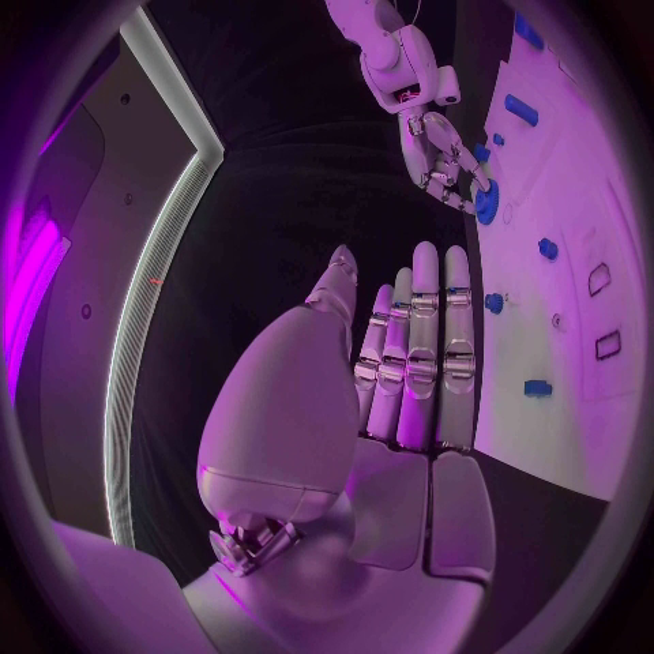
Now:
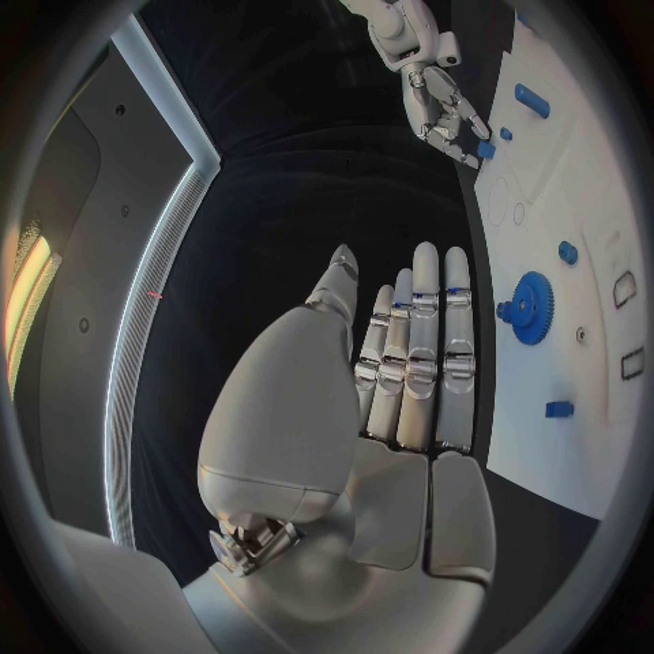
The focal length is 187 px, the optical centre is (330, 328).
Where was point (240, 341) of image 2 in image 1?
[242, 328]
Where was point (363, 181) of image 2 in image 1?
[365, 178]
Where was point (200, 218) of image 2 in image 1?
[204, 208]
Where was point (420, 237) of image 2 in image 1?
[419, 236]
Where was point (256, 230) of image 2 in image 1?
[259, 222]
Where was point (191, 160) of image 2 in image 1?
[195, 149]
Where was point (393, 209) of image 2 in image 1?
[393, 205]
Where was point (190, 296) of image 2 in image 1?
[192, 284]
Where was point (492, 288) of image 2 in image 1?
[482, 282]
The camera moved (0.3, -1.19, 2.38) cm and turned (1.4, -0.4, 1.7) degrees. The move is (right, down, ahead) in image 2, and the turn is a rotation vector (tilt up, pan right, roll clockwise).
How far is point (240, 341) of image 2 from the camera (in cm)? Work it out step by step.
Same point in image 1: (242, 328)
Lens distortion: too large to triangulate
Depth ≈ 67.4 cm
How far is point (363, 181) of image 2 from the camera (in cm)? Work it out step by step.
Same point in image 1: (365, 178)
Lens distortion: too large to triangulate
Depth ≈ 75.2 cm
